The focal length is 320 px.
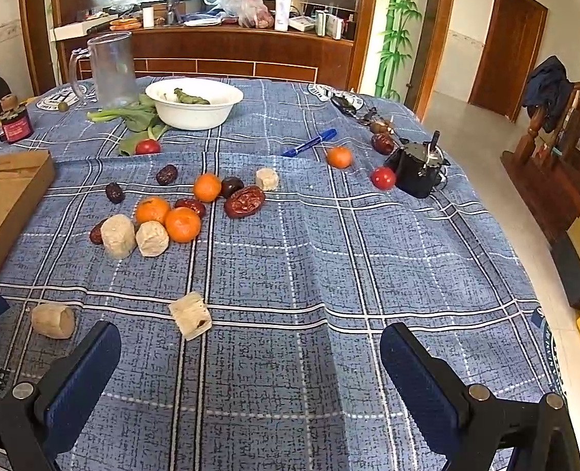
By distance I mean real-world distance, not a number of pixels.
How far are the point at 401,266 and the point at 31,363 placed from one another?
1.118 feet

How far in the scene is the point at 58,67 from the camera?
3.613ft

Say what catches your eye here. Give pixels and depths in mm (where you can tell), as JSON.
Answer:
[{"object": "white bowl", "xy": [195, 102]}, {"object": "blue plaid table", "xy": [306, 289], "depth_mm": 261}]

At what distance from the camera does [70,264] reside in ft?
0.773

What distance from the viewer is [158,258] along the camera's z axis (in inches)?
10.47

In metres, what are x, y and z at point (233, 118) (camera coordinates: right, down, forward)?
(-0.087, -0.189, 0.477)

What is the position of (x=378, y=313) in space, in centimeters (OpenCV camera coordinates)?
(7.7, 6.7, 25.7)

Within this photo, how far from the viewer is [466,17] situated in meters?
3.006

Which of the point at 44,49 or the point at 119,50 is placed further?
the point at 44,49

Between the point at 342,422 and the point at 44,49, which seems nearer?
the point at 342,422

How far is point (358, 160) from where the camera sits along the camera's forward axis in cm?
42.1

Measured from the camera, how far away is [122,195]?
0.307 metres

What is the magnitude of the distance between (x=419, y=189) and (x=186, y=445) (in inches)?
14.68

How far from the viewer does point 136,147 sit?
35.9 centimetres

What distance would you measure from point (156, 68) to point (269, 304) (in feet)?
3.340

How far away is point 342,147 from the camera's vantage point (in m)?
0.412

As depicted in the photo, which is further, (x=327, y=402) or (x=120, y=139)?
(x=120, y=139)

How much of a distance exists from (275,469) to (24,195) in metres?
0.356
